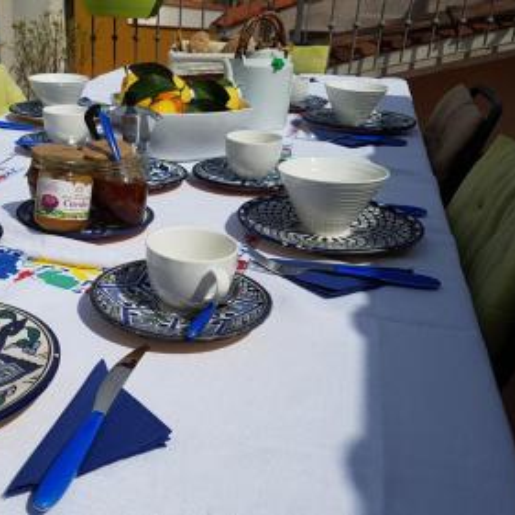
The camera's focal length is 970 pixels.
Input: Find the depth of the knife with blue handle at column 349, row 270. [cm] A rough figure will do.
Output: 113
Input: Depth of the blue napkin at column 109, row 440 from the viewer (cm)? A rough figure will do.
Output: 81
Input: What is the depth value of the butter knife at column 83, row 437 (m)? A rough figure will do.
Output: 0.79
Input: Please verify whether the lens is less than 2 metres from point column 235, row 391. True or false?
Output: True
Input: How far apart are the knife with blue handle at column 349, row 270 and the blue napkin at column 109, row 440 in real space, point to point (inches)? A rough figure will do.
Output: 17
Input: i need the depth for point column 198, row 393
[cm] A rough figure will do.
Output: 88
